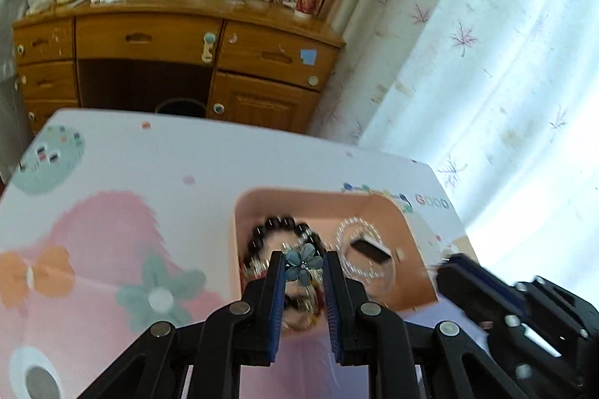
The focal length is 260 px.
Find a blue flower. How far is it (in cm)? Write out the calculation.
Position in the image: (304, 261)
Edges: (303, 245), (304, 285)
Size in pixels = √((304 - 303)² + (285 - 245)²) = 40 px
True size ≈ 2.1 cm
Distance from the camera = focal length · true size / size in pixels = 260 · 2.1 / 40 = 13.7 cm
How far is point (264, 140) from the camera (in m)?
0.342
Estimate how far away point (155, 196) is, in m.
0.231
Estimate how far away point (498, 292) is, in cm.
9.2
